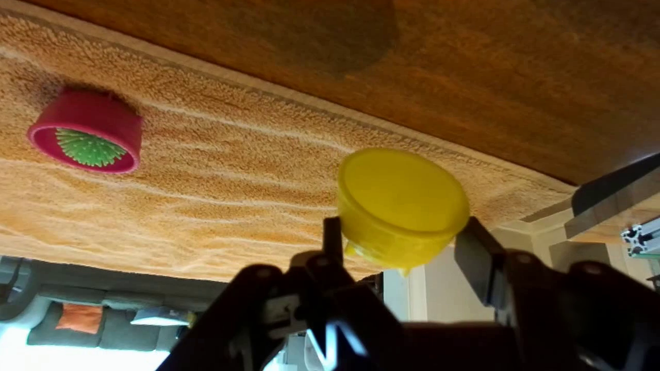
Is the breadth of the yellow cup at (404, 194) smaller than 3 cm? Return a boolean.

False

How far into the scene is the yellow cup at (404, 194), counting from the camera? Report lengths in centimetres. Roughly is fine. Leave out the unit.

16

Checking: how far is the pink cup at (98, 111) from my camera right now? Report lengths in centimetres. Roughly is fine. Leave out the unit.

23

Seen from the camera, which is farther off, the orange towel or the green spiky ball?

orange towel

